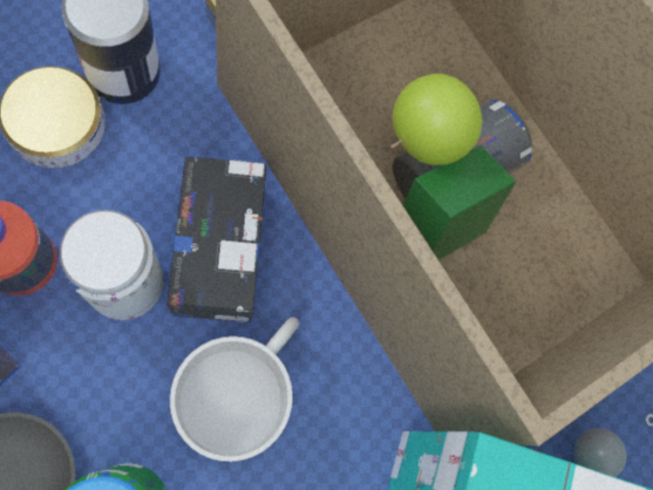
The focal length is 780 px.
**Please report the distance between the lens and the bottle located at 4,247.
A) 57 centimetres
B) 123 centimetres**
A) 57 centimetres

**Distance between the box located at 217,239 and the bottle located at 4,247 please
A) 9 centimetres
B) 16 centimetres**
B) 16 centimetres

**The can located at 113,35 — depth?
A) 60 centimetres
B) 36 centimetres**
A) 60 centimetres

**From the camera, how far is the box located at 217,239?
A) 62 centimetres
B) 41 centimetres**
A) 62 centimetres

**Work out how far the point at 433,375 is from the camera's viewpoint.
A) 164 centimetres
B) 273 centimetres
C) 59 centimetres
D) 99 centimetres**
C) 59 centimetres

**Compute the depth of the ball located at 600,451 in camera coordinates.
A) 65 centimetres
B) 27 centimetres
C) 42 centimetres**
A) 65 centimetres

**What distance is there between the can located at 113,35 and the ball located at 600,451?
A) 30 centimetres
B) 52 centimetres**
B) 52 centimetres

